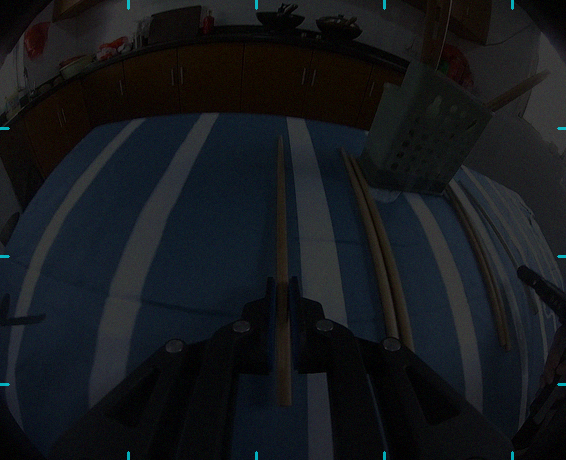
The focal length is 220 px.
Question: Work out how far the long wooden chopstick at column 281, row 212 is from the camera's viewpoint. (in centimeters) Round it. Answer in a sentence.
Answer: The camera is 17 centimeters from the long wooden chopstick at column 281, row 212.

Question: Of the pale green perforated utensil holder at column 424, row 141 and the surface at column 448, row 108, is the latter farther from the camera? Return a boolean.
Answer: False

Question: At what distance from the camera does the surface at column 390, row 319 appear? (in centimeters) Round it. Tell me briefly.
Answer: The depth is 12 centimeters.

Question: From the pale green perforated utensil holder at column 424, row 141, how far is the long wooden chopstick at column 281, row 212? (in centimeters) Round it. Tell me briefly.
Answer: Just about 17 centimeters.

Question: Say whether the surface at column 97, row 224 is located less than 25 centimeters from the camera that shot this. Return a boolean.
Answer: True

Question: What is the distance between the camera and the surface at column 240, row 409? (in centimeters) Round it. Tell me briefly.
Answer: The depth is 9 centimeters.

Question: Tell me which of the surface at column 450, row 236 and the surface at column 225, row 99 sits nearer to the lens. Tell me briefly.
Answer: The surface at column 450, row 236, I think.

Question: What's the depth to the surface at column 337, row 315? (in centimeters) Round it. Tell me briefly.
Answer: I'd say 13 centimeters.

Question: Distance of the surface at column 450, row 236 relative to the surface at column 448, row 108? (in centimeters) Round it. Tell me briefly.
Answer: It comes to 14 centimeters.

